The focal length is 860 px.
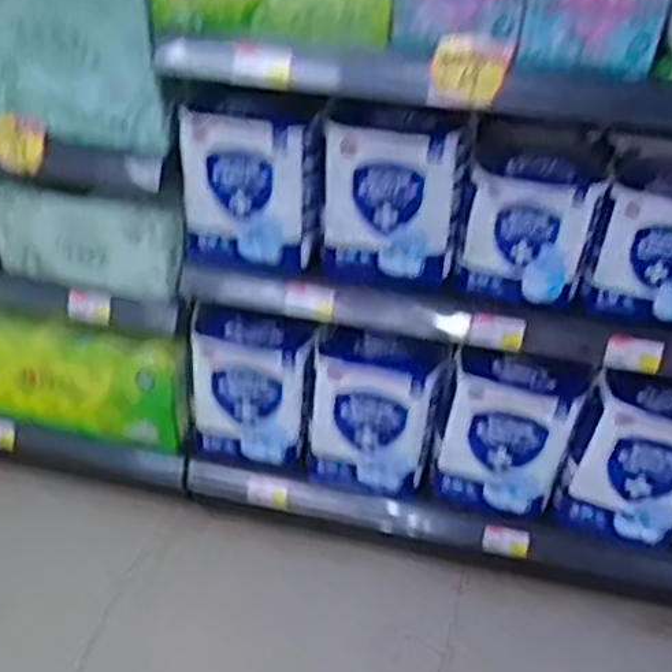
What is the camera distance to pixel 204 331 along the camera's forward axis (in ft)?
5.514

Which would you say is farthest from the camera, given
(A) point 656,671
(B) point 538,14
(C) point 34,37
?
(A) point 656,671

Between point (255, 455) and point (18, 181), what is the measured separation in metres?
0.682

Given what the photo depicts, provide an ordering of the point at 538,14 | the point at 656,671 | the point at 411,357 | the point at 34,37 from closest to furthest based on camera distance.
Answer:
the point at 538,14 → the point at 34,37 → the point at 411,357 → the point at 656,671

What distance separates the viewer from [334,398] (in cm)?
165.1

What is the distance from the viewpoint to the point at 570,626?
178.4 centimetres

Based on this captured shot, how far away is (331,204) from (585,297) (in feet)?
1.521

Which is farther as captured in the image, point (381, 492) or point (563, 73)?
point (381, 492)

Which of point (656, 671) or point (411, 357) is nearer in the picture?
point (411, 357)

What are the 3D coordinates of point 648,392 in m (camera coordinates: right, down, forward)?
(0.565, 0.111, 1.588)

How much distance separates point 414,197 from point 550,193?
218 millimetres

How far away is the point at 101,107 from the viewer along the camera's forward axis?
148.5 centimetres

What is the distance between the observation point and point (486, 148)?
5.507ft

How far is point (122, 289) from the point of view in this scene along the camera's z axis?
5.583ft

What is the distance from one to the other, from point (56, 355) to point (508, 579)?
1059 mm

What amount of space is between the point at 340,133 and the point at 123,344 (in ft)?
1.956

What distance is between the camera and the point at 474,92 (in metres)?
1.306

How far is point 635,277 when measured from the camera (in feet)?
4.948

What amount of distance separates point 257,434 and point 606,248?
73.7 centimetres

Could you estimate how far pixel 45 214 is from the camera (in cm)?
166.7

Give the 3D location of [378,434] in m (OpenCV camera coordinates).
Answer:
(0.082, 0.199, 1.680)

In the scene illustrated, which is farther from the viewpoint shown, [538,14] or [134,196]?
[134,196]

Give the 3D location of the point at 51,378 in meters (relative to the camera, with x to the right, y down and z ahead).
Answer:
(-0.598, 0.095, 1.790)
